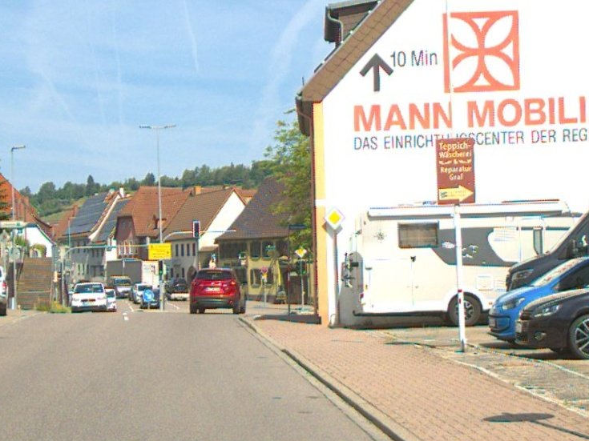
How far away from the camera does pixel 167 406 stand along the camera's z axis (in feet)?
47.4

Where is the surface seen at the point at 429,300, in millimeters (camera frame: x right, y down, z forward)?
(3134, 1799, 30386)

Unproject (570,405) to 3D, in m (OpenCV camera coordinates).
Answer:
(2.68, 1.72, 12.69)

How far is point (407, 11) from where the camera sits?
3410 cm

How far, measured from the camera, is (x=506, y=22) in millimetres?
33459

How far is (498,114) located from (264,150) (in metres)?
27.0

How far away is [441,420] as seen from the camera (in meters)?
12.6

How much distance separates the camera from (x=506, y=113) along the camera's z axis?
110 feet

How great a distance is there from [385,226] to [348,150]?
4.17 meters

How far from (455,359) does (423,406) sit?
17.7 feet

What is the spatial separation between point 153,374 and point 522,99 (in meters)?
17.0

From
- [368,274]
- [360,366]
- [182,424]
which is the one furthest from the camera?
[368,274]

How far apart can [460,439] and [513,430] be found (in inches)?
21.2

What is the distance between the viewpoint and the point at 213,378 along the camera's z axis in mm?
18504

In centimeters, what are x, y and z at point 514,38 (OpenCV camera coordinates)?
(560, -442, 3345)

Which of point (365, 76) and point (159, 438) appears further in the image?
point (365, 76)

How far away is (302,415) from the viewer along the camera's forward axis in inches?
543

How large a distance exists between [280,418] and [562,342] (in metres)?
6.71

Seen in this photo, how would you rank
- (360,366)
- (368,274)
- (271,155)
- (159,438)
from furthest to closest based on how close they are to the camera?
(271,155) → (368,274) → (360,366) → (159,438)

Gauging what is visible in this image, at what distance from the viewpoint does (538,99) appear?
33369 mm

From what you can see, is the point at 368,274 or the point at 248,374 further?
the point at 368,274

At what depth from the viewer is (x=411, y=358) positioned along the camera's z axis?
1935 centimetres
